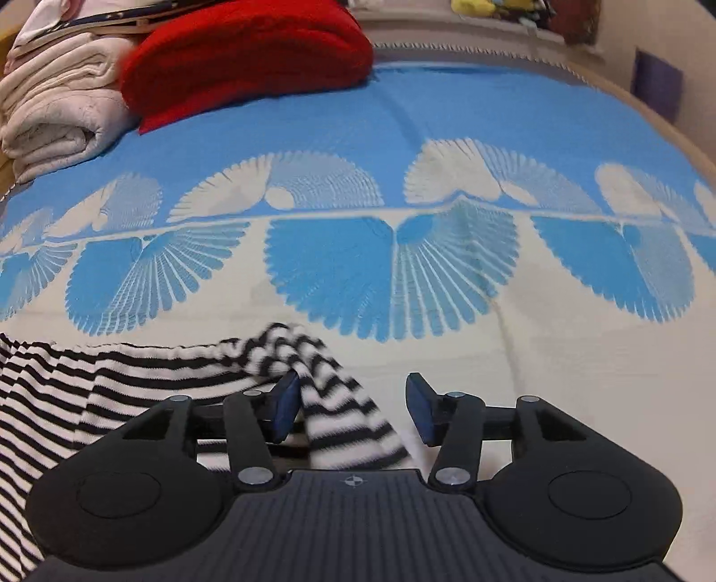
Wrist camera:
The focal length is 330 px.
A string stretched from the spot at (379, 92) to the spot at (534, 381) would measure 61.4 centimeters.
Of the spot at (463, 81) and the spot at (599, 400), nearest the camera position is the spot at (599, 400).
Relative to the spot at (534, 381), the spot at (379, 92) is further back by 37.0 centimeters.
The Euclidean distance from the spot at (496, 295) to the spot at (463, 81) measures 64.1 centimeters.
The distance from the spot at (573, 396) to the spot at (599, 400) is 2.7 centimeters.
